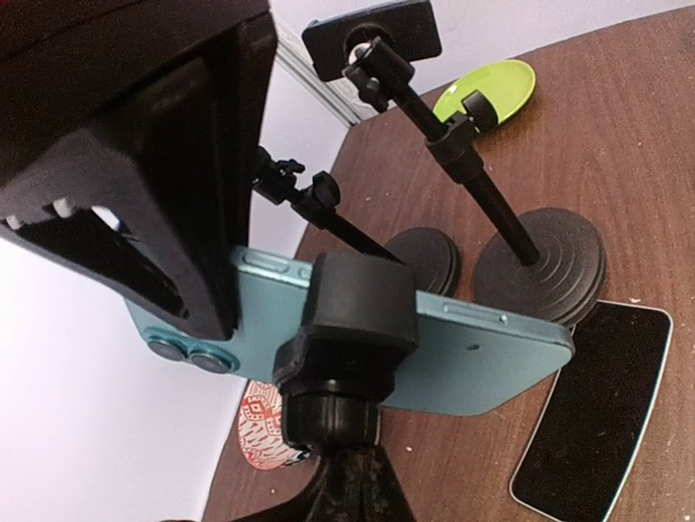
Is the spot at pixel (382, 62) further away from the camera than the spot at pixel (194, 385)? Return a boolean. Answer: false
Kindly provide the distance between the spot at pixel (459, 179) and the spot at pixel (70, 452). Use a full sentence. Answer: The distance of the spot at pixel (459, 179) from the spot at pixel (70, 452) is about 522 mm.
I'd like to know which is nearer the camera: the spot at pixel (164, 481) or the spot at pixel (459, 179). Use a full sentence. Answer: Between the spot at pixel (164, 481) and the spot at pixel (459, 179), the one closer to the camera is the spot at pixel (459, 179).
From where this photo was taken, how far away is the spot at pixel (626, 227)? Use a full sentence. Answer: The picture puts the spot at pixel (626, 227) at a depth of 230 mm.
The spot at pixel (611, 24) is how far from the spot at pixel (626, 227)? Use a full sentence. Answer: As the crow flies, the spot at pixel (626, 227) to the spot at pixel (611, 24) is 389 mm.
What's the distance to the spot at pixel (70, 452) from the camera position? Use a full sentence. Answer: From the look of it, the spot at pixel (70, 452) is 324 mm from the camera.
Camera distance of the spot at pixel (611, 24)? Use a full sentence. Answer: The distance between the lens and the spot at pixel (611, 24) is 359 mm.
